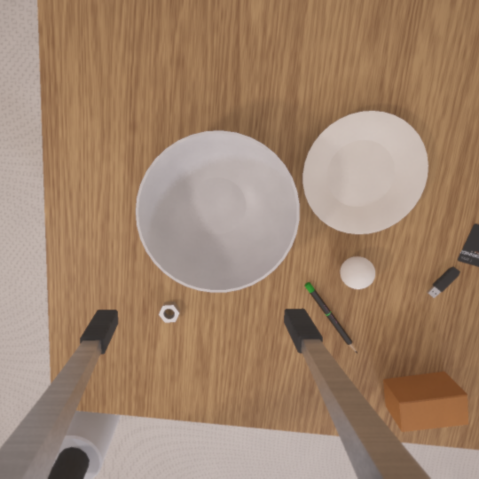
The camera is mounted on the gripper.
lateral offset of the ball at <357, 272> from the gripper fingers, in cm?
right by 20.0 centimeters
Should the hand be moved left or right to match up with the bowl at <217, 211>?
right
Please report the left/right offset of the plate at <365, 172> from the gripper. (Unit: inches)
right by 8.4 inches
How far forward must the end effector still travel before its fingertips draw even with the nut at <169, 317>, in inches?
13.7 inches
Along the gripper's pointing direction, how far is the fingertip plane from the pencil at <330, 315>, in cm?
33.3 centimeters
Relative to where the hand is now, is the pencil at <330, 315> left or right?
right
